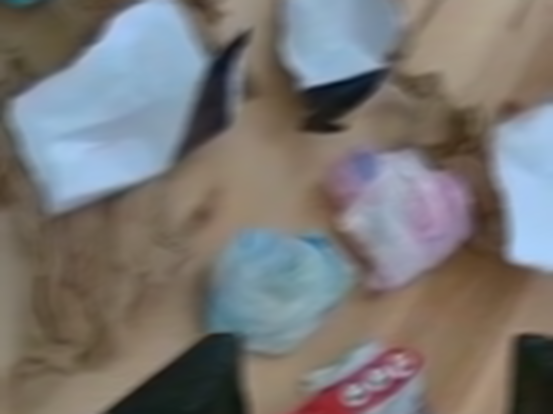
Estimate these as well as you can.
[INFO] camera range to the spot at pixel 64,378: 11 inches
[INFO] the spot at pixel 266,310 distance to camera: 11 inches
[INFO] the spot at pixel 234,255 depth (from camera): 11 inches
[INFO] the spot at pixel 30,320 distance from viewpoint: 11 inches
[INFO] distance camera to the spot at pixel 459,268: 14 inches
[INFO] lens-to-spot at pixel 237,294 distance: 11 inches
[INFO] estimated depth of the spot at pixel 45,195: 11 inches
